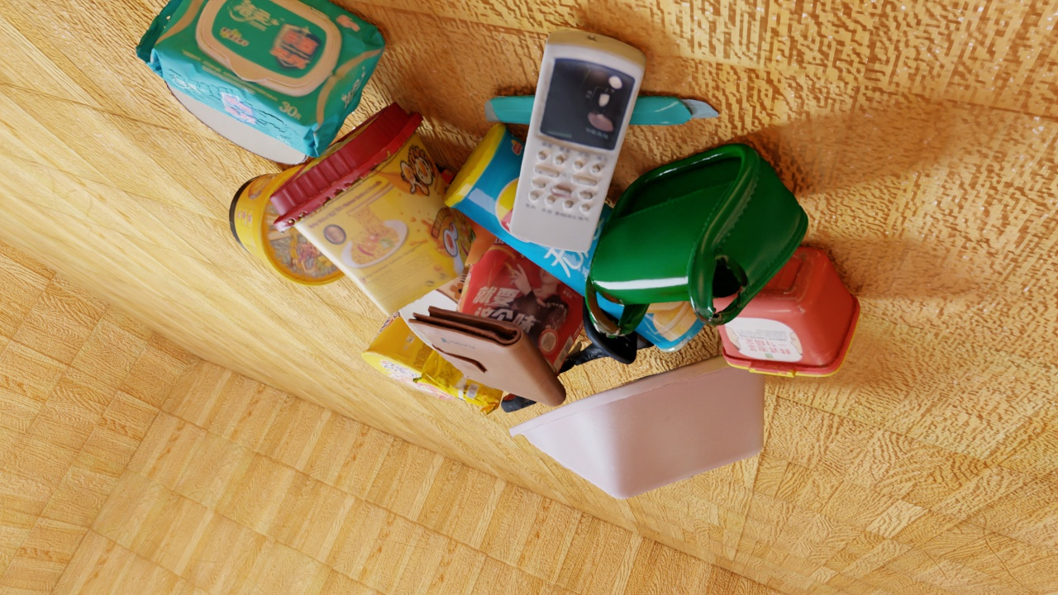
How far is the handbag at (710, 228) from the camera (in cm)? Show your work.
Edge pixels: (599, 235), (805, 235)
True size: about 13.1 cm
Size in pixels = 805 - 599 = 206 px
Focal length: about 760 px
Depth = focal length * true size / size in pixels = 760 * 13.1 / 206 = 48.3 cm
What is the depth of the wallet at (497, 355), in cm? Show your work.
Edge pixels: (409, 324), (557, 374)
True size: about 13.5 cm
Size in pixels = sqrt((557 - 409)^2 + (374 - 324)^2) = 156 px
Depth = focal length * true size / size in pixels = 760 * 13.5 / 156 = 65.8 cm
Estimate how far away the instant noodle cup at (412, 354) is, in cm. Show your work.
Edge pixels: (374, 338), (455, 397)
True size: about 13.4 cm
Size in pixels = sqrt((455 - 374)^2 + (397 - 338)^2) = 100 px
Depth = focal length * true size / size in pixels = 760 * 13.4 / 100 = 101.8 cm
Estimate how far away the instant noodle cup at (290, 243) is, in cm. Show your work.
Edge pixels: (261, 174), (306, 285)
True size: about 12.3 cm
Size in pixels = sqrt((306 - 261)^2 + (285 - 174)^2) = 120 px
Depth = focal length * true size / size in pixels = 760 * 12.3 / 120 = 77.9 cm
